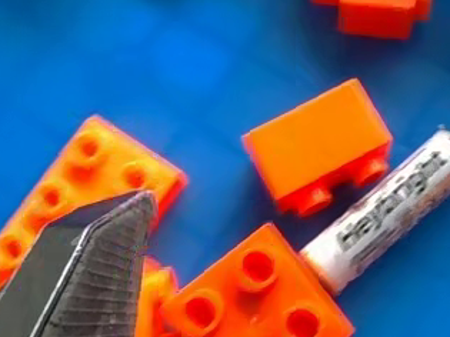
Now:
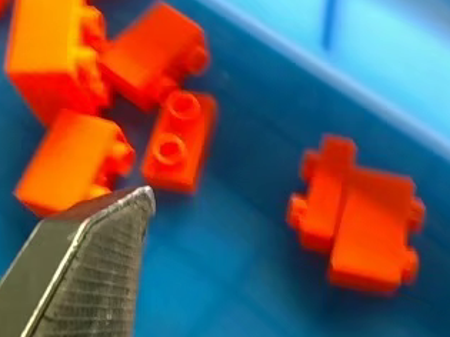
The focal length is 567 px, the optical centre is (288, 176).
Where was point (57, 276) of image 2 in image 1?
on the gripper
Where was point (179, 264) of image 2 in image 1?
[189, 31]
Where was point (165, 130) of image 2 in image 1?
out of view
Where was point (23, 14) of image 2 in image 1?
out of view
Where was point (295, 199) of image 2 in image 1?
out of view
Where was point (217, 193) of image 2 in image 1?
out of view
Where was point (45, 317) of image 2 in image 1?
on the gripper
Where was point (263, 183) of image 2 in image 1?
out of view
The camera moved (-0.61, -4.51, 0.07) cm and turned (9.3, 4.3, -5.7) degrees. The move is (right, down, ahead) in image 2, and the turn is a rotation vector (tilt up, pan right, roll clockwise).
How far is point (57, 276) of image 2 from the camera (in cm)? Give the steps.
Same point in image 1: it moves with the camera, so can't triangulate
Depth ≈ 6.6 cm
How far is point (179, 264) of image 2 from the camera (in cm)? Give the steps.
Same point in image 1: (189, 31)
Lens distortion: small
Without the rotation = (189, 31) rotated by (-9.3, -4.3, 5.7) degrees = (158, 113)
Parallax in y = 113 − 264 = -151 px
Pixels from centre = 113 − 176 = -63 px
Depth = (focal length × move down − pixels from centre × move ahead) ÷ parallax = (567 × (-4.51) − (-63) × 0.07) ÷ (-151) = (-2557.17 − (-4.41)) ÷ (-151) = -2552.76 ÷ (-151) = 16.9 cm
